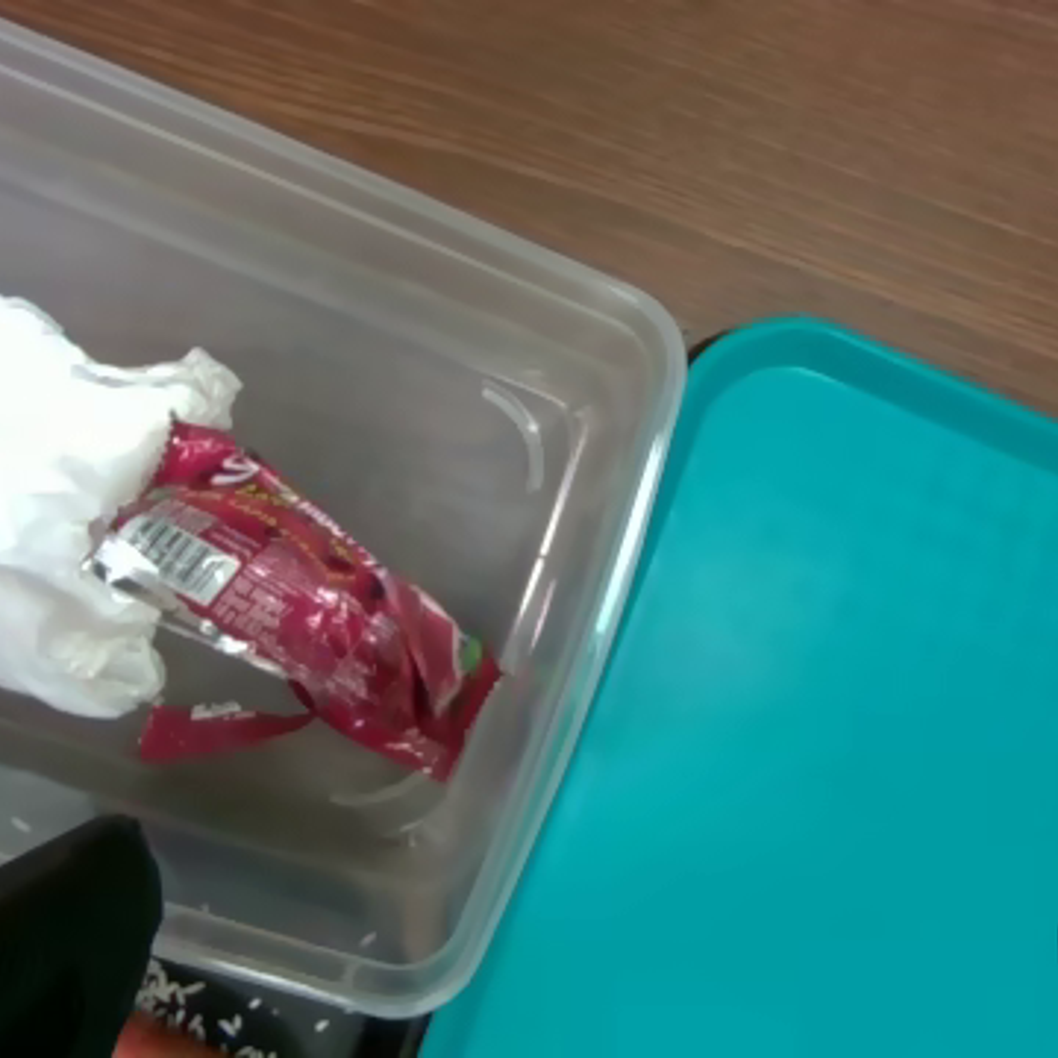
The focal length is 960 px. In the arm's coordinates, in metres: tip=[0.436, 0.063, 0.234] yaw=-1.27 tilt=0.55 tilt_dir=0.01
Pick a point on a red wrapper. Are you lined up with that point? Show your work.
Red wrapper: pixel (221, 548)
Going straight down, the gripper lands at: (491, 677)
Error right in the image ~ -0.074 m
Error up in the image ~ 0.039 m
Image right, in the arm's axes = (cos(yaw), sin(yaw)) = (cos(-1.27), sin(-1.27)) = (0.296, -0.955)
Image up, in the arm's axes = (-sin(yaw), cos(yaw)) = (0.955, 0.296)
Move = error right * image right + error up * image up = -0.074 * (0.296, -0.955) + 0.039 * (0.955, 0.296) = (0.015, 0.082) m
New position = tip + move = (0.436, 0.063) + (0.015, 0.082) = (0.451, 0.145) m
Length of the move = sqrt(0.015**2 + 0.082**2) = 0.083 m
Lined up (within 0.02 m)? 0.083 >= 0.02, so no
